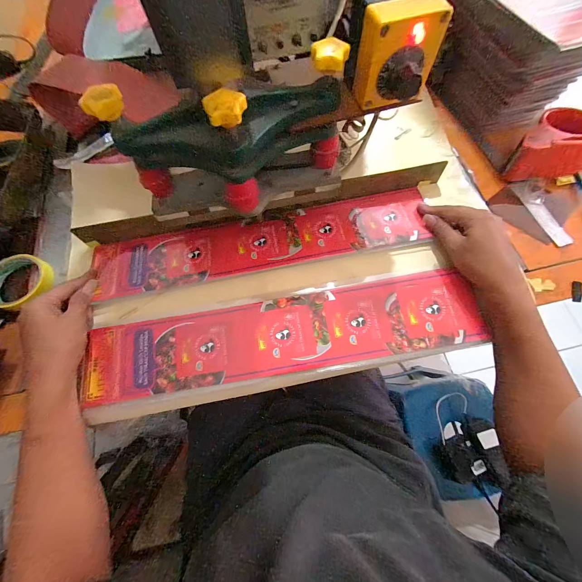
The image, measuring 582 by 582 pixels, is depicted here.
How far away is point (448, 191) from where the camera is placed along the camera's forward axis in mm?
445

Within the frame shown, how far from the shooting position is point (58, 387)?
31.2 centimetres

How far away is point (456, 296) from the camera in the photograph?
374 millimetres

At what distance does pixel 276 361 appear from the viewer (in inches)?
14.18

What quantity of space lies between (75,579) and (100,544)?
0.031 meters

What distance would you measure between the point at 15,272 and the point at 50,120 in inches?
11.90

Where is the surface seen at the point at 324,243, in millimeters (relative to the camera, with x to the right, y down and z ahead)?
(53, -75, 413)

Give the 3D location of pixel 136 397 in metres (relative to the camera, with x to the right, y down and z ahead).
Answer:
(-0.207, 0.142, 0.352)

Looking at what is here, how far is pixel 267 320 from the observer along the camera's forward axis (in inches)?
14.77

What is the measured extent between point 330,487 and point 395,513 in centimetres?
7.4

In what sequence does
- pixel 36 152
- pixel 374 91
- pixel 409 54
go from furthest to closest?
pixel 36 152 > pixel 374 91 > pixel 409 54

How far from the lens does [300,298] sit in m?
0.382

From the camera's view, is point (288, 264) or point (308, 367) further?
point (288, 264)

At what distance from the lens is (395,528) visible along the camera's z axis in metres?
0.263

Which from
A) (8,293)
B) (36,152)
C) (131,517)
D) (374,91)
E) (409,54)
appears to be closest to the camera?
(409,54)

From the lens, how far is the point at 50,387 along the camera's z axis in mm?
305

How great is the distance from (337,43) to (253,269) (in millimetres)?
278

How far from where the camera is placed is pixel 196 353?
1.206ft

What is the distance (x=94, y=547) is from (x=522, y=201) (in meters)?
0.766

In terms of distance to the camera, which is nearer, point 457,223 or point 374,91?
point 374,91

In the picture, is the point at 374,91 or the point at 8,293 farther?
the point at 8,293

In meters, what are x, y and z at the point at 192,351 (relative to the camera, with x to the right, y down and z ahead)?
(-0.138, 0.084, 0.369)

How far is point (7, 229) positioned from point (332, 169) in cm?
55.7
